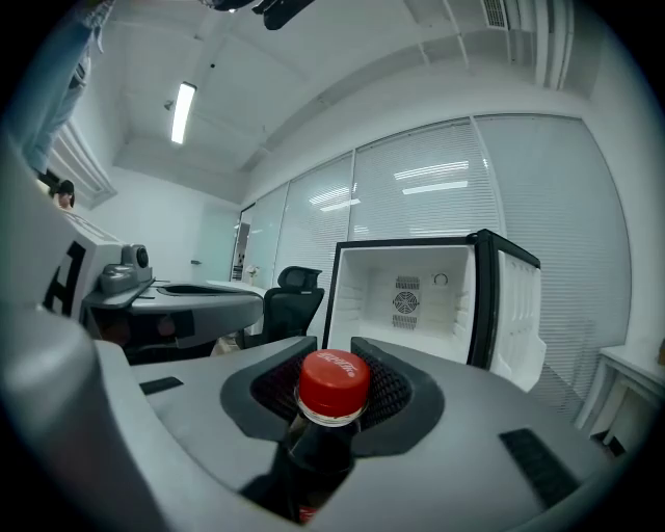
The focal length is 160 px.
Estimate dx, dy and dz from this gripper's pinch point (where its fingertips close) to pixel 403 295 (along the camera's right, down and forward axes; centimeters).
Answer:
(27.1, 7.7, 45.7)

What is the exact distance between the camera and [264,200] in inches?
99.11

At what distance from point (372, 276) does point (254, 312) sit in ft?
1.904

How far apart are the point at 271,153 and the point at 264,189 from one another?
87.3 centimetres

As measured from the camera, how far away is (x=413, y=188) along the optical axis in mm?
1014

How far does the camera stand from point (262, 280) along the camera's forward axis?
83.39 inches

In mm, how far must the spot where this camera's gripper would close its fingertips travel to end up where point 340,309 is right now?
407

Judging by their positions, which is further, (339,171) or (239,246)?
(239,246)

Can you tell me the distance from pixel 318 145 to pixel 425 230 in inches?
67.64

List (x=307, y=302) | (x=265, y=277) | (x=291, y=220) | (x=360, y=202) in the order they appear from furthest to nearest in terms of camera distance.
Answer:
(x=265, y=277) > (x=291, y=220) > (x=360, y=202) > (x=307, y=302)

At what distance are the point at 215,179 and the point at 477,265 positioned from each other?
4368 millimetres

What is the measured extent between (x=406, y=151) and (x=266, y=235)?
2.055 metres

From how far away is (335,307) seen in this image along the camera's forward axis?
1.578 ft

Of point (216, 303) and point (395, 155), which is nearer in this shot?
point (216, 303)

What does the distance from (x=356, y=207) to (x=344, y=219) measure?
155 mm

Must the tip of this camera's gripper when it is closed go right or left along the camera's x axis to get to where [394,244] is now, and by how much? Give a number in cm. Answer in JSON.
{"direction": "right", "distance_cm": 17.5}

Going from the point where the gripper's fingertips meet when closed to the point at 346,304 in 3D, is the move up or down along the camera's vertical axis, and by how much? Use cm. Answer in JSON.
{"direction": "down", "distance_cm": 9.8}

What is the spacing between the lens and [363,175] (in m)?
1.302

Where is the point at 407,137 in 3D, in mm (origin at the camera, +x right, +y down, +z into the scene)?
(625, -1051, 1062)

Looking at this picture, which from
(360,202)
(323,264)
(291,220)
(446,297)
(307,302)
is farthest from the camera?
(291,220)

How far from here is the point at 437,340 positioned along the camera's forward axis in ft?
1.519

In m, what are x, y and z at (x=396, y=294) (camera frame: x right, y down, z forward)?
(0.242, 0.129, 0.582)

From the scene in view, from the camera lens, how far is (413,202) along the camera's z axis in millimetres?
1008

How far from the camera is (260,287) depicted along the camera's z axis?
2126mm

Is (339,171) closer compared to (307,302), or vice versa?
(307,302)

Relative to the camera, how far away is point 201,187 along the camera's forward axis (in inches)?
103.33

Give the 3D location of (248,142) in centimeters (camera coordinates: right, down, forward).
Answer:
(-162.2, -226.4, 237.1)
